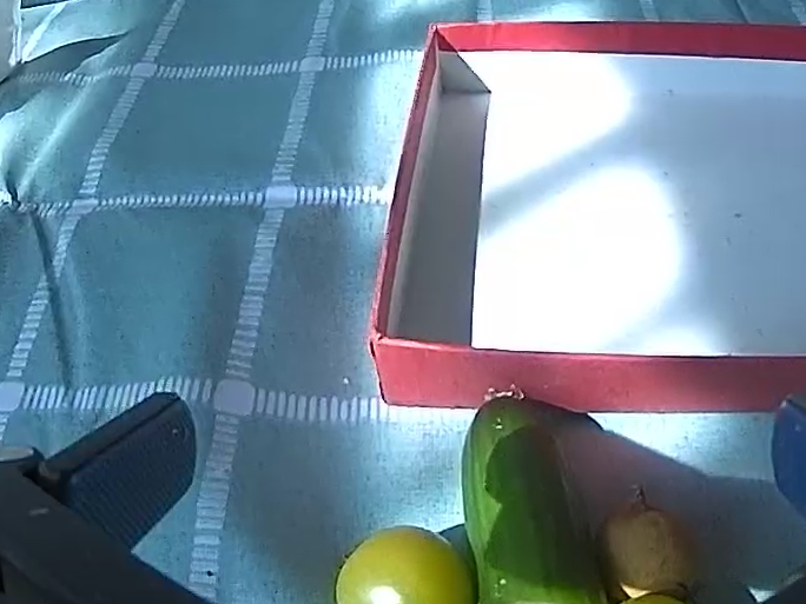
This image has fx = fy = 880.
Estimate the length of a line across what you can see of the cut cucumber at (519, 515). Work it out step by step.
Actual size: about 3.2 cm
Edge pixels: (464, 524), (583, 506)
Size in the image = sqrt((583 - 464)^2 + (524 - 506)^2) = 120 px
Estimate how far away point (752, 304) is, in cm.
30.2
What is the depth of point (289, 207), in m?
0.348
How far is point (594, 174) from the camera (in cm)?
35.8
